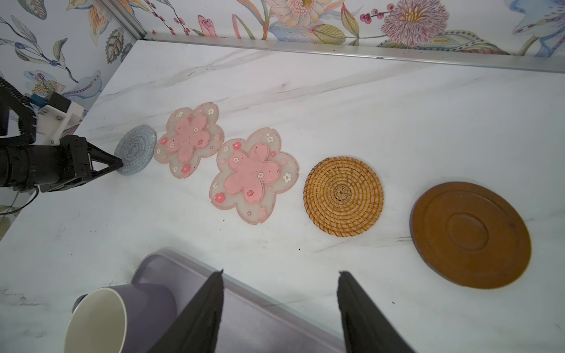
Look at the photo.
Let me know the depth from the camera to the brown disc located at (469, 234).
24.8 centimetres
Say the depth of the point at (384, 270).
26.5 centimetres
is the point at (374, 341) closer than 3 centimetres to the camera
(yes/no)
no
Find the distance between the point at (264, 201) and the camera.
33.4 centimetres
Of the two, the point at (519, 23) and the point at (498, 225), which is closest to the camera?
the point at (498, 225)
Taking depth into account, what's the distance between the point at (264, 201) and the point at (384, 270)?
18.2 centimetres
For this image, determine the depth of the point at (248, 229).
32.6 centimetres
